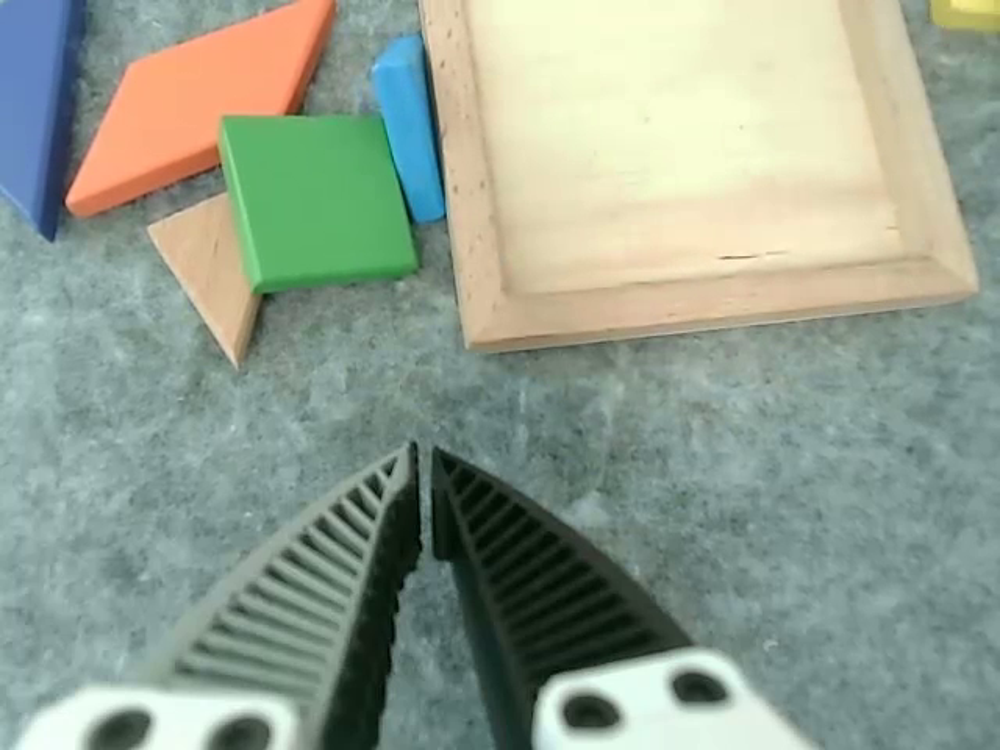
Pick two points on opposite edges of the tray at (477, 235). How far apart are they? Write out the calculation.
True size ≈ 11.7 cm
Opposite edges: (444, 178), (933, 125)
Apparent size = √((933 − 444)² + (178 − 125)²) = 492 px
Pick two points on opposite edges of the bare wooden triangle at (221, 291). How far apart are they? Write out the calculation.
True size ≈ 3.3 cm
Opposite edges: (185, 210), (246, 347)
Apparent size = √((246 − 185)² + (347 − 210)²) = 150 px
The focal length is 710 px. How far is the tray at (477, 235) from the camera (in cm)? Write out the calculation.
Distance = focal length × true size / apparent size = 710 × 11.7 / 492 = 16.9 cm
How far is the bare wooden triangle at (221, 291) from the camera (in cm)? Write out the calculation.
Distance = focal length × true size / apparent size = 710 × 3.3 / 150 = 15.6 cm
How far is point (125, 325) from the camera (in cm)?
15.5
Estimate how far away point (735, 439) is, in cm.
15.9
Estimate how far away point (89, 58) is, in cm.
16.4
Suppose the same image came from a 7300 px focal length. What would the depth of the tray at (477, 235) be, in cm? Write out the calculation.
Distance = focal length × true size / apparent size = 7300 × 11.7 / 492 = 173.6 cm
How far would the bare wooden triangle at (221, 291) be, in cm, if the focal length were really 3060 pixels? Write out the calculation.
Distance = focal length × true size / apparent size = 3060 × 3.3 / 150 = 67.3 cm
